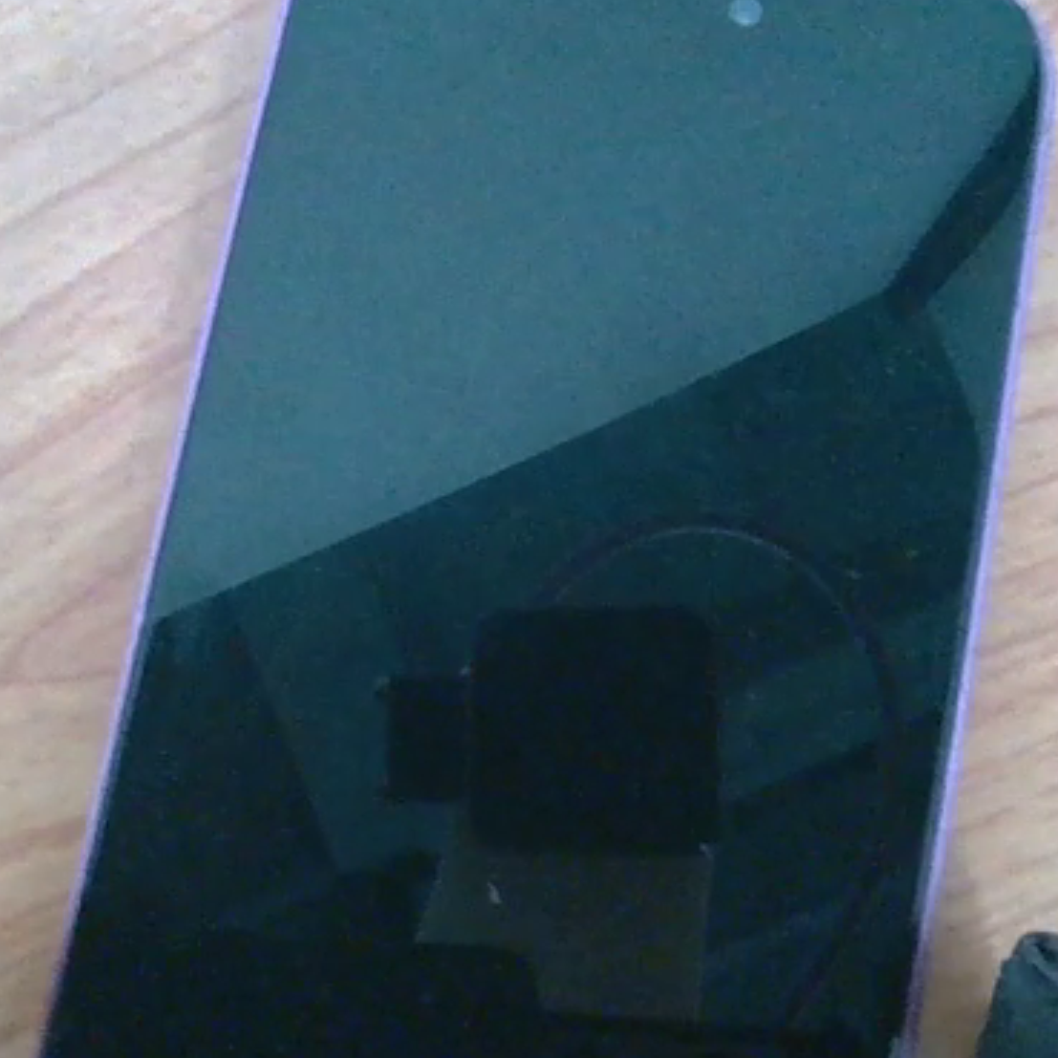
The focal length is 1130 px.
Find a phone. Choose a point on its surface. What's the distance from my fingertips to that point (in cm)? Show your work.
Where the fingertips would meet: at (457, 967), depth ≈ 9.6 cm
Phone: at (508, 884), depth ≈ 9.6 cm
Ahead = object depth - fingertip depth = 9.6 - 9.6 = 0.0 cm
Right of the fingertips ≈ 0.4 cm
Down from the fingertips ≈ -0.7 cm
Straight-line distance = √(ahead² + right² + down²) = √(0.0² + 0.4² + (-0.7)²) = 0.8 cm
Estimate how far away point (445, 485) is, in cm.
10.2
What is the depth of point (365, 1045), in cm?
9.5
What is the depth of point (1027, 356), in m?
0.108
